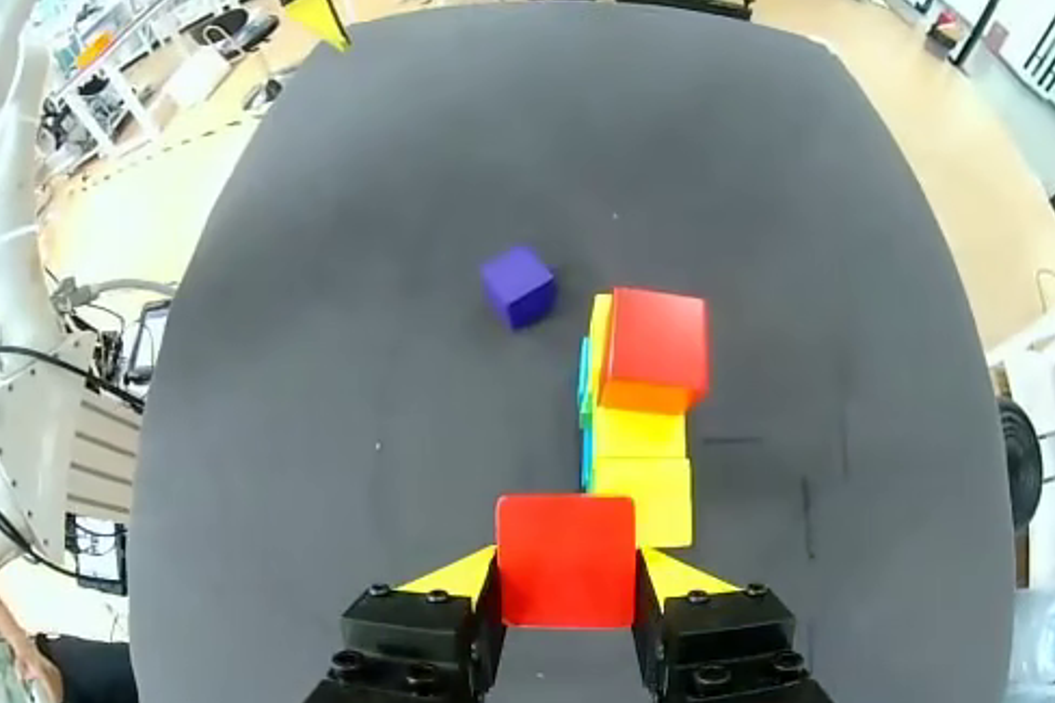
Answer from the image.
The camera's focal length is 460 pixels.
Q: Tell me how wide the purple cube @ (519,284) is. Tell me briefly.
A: Around 0.03 m across.
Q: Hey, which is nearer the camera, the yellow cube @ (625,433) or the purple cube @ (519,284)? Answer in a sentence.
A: I'd say the yellow cube.
